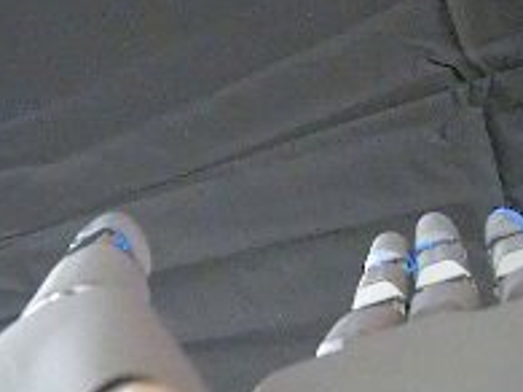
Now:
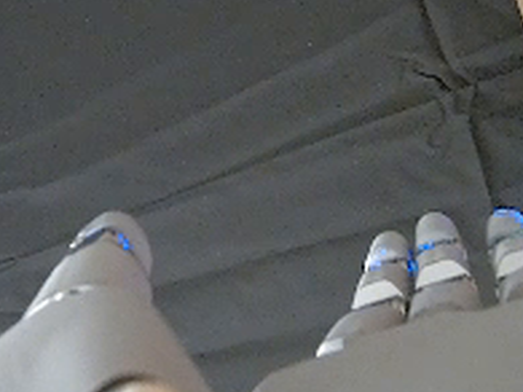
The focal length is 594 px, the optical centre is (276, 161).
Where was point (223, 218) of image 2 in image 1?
[227, 204]
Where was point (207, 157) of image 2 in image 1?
[213, 140]
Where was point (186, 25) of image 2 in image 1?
[196, 5]
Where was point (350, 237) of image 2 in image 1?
[355, 228]
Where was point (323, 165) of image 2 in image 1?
[331, 152]
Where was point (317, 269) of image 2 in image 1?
[321, 258]
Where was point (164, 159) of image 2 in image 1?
[170, 141]
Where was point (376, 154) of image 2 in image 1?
[386, 143]
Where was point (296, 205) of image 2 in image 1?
[301, 193]
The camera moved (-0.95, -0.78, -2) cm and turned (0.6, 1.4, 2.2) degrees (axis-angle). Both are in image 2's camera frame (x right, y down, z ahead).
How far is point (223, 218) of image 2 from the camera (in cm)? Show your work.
Match in image 1: (227, 204)
Lens distortion: small
With the camera's turn undone = (227, 204) rotated by (-0.6, -1.4, -2.2) degrees = (214, 212)
Parallax in x = 214 − 223 = -9 px, too small to triangulate
Depth ≈ 72.4 cm
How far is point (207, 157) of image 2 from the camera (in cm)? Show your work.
Match in image 1: (213, 140)
Lens distortion: small
With the camera's turn undone = (213, 140) rotated by (-0.6, -1.4, -2.2) degrees = (198, 149)
Parallax in x = 198 − 207 = -9 px, too small to triangulate
Depth ≈ 74.2 cm
